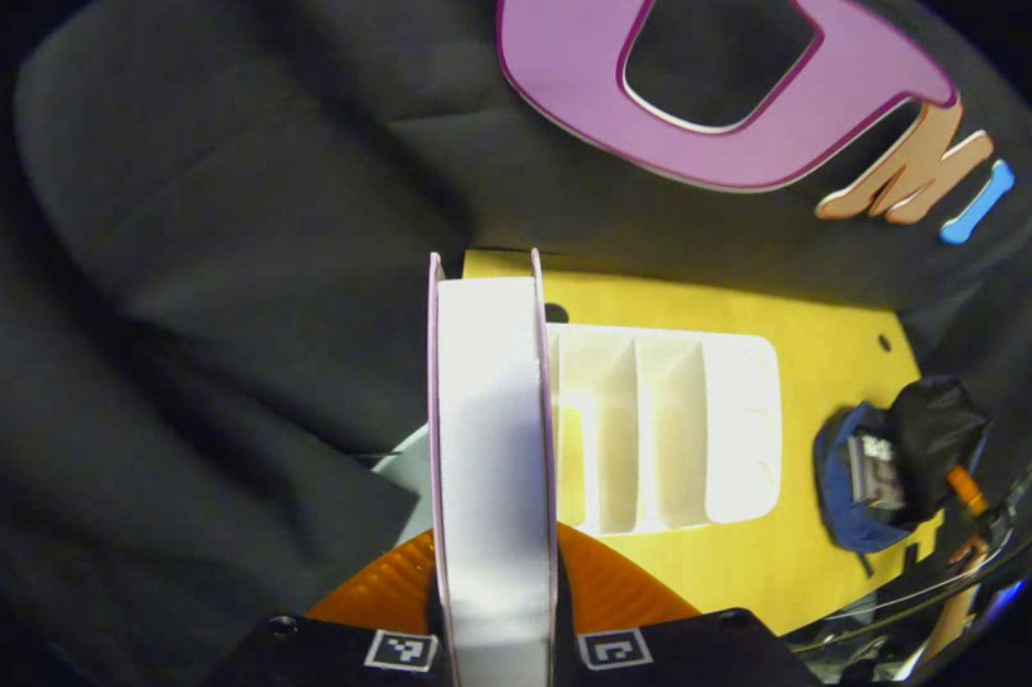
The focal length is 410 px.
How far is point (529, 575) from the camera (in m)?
0.103
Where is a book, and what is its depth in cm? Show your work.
Position in the image: (493, 475)
Endpoints: (431, 487), (554, 482)
Size in the image = sqrt((554 - 431)**2 + (487 - 482)**2) = 123 px
Actual size ~ 3.5 cm
Depth = focal length * actual size / size in the image = 410 * 3.5 / 123 = 11.7 cm
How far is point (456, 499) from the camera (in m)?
0.111
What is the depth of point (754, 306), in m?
0.652
